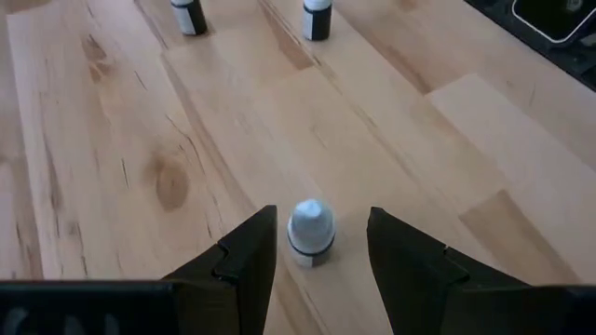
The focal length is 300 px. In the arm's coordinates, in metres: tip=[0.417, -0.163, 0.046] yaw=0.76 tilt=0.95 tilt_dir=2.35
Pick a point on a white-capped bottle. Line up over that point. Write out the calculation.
White-capped bottle: at (310, 232)
Where the gripper would land: (328, 223)
Error right in the picture ~ -0.007 m
Error up in the picture ~ -0.003 m
Picture right, in the arm's axes = (cos(yaw), sin(yaw)) = (cos(0.76), sin(0.76)) = (0.725, 0.689)
Picture up, in the arm's axes = (-sin(yaw), cos(yaw)) = (-0.689, 0.725)
Move = error right * picture right + error up * picture up = -0.007 * (0.725, 0.689) + (-0.003) * (-0.689, 0.725) = (-0.003, -0.007) m
New position = tip + move = (0.417, -0.163) + (-0.003, -0.007) = (0.414, -0.170) m
Distance to move = sqrt((-0.003)**2 + (-0.007)**2) = 0.008 m
Lined up already (within 0.02 m)? 0.008 < 0.02, so yes
